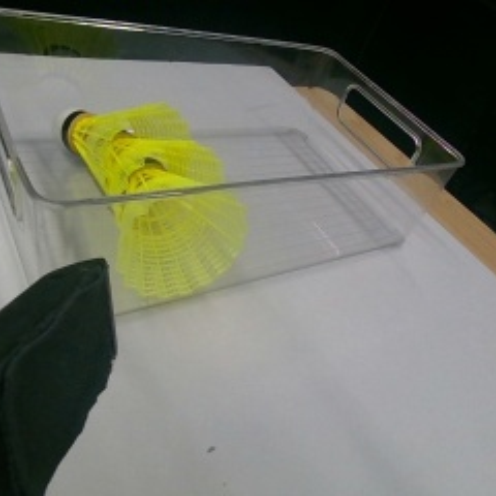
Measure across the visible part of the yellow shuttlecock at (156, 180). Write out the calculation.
Physical span ~ 10.4 cm
Edge pixels: (128, 109), (200, 287)
Apparent span = sqrt((200 - 128)**2 + (287 - 109)**2) = 192 px
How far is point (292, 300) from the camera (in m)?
0.26
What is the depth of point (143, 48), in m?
0.28
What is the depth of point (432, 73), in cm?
131.1
